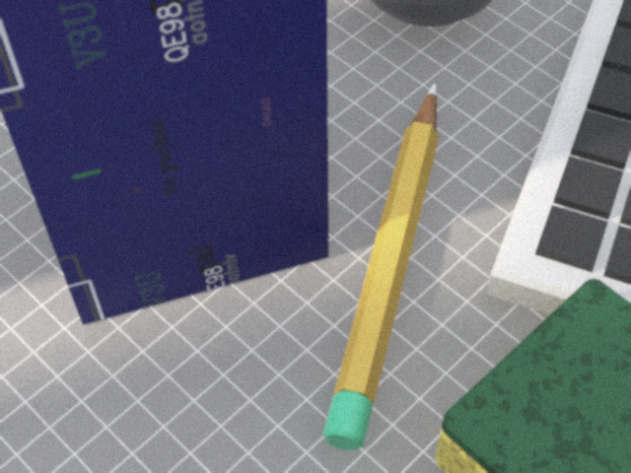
The vector from the pencil at <383, 283> to the spot at <455, 457> has a length of 0.056 m.
The pencil at <383, 283> appears at a camera distance of 0.295 m.
The camera is separated from the spot at <615, 259> by 0.290 m.
Between the spot at <455, 457> and the spot at <543, 94>, the one that lies farther from the camera is the spot at <543, 94>.
From the viewpoint of this photo, the spot at <596, 98> is 0.323 m away.
From where the picture was taken, the spot at <530, 306> is about 0.298 m away.
From the lens, the spot at <430, 334> is about 0.297 m away.
In this image, the depth of the spot at <525, 1> is roughly 0.372 m.
